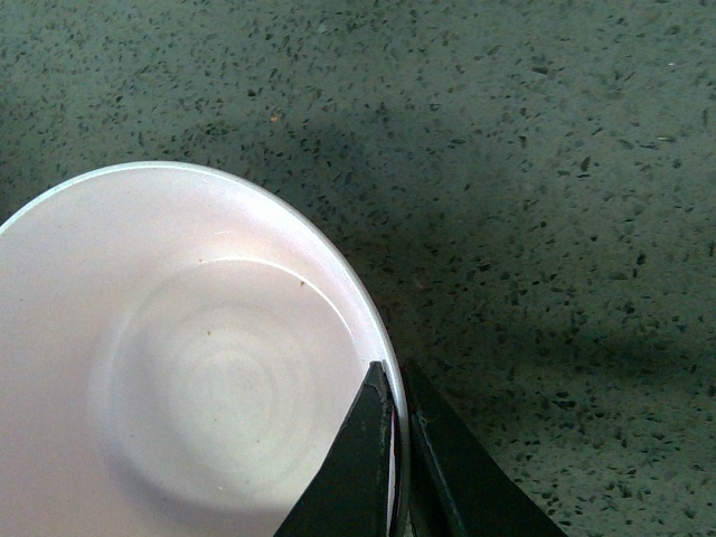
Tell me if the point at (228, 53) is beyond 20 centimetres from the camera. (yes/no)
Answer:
No.
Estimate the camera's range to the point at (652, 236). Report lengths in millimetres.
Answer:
119 millimetres.
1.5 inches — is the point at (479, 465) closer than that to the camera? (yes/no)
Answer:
No.
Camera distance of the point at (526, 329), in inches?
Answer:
4.8 inches.
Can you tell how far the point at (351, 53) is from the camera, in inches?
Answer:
5.9 inches.
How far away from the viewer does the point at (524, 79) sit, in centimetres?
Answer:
13.4 centimetres.
